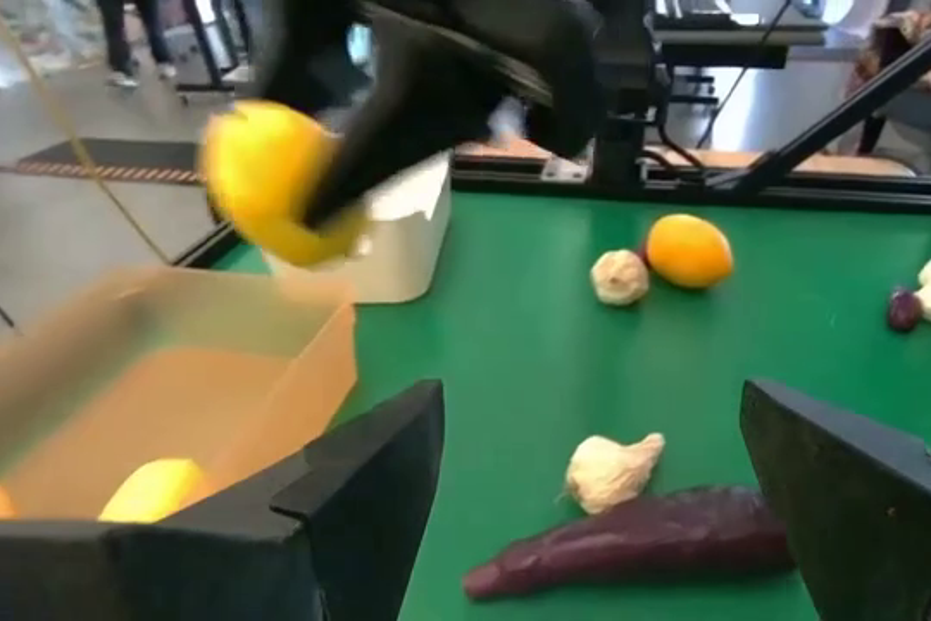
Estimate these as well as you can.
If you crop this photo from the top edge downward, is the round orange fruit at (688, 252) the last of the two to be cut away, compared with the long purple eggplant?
No
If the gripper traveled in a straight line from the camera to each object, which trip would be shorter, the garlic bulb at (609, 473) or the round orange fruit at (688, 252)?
The garlic bulb
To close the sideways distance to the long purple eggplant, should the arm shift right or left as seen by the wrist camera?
Right
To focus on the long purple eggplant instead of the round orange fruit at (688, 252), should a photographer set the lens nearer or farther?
Nearer
